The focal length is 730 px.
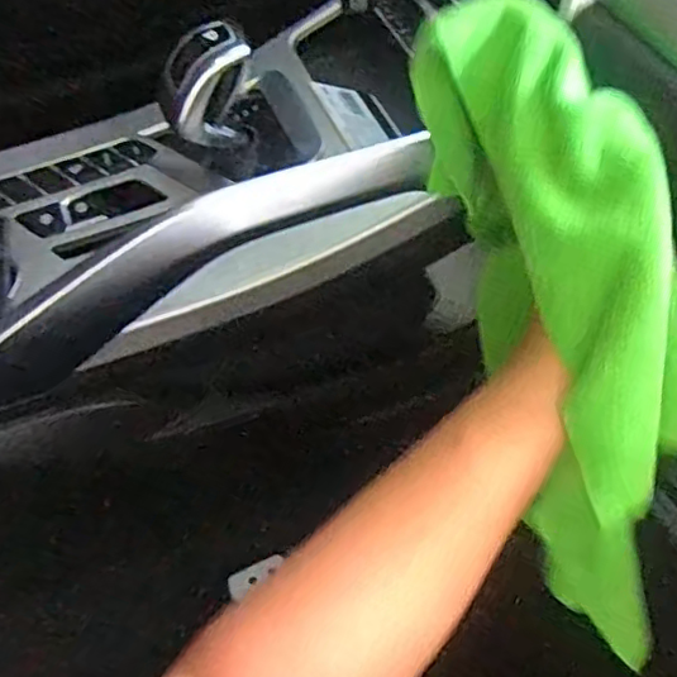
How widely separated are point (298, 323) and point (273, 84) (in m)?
0.19

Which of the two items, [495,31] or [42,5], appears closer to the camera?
[495,31]

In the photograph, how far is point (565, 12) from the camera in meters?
0.35

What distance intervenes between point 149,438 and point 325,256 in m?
0.22

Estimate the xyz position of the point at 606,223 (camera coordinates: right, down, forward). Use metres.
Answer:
(0.114, -0.049, 0.296)

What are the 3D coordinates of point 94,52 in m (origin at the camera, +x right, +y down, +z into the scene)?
(-0.387, -0.467, 1.262)

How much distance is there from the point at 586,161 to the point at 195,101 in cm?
28.4

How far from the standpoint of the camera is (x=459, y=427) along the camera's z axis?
0.35 metres

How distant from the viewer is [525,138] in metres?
0.32

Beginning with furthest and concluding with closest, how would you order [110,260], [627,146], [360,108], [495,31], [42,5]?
1. [42,5]
2. [360,108]
3. [110,260]
4. [495,31]
5. [627,146]

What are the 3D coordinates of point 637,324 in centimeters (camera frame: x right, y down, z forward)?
(12.8, -0.6, 29.6)

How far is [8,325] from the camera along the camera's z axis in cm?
44.3

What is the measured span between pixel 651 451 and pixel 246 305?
0.940 ft

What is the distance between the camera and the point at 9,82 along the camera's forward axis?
1.25 meters

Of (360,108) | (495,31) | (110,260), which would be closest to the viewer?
(495,31)

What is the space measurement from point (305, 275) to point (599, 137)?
24.5 cm

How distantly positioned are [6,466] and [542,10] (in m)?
0.46

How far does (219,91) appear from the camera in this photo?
1.629 ft

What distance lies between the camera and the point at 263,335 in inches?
24.26

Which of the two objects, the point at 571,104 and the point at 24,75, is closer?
the point at 571,104

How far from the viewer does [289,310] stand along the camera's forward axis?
2.029ft

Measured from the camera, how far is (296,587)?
344mm
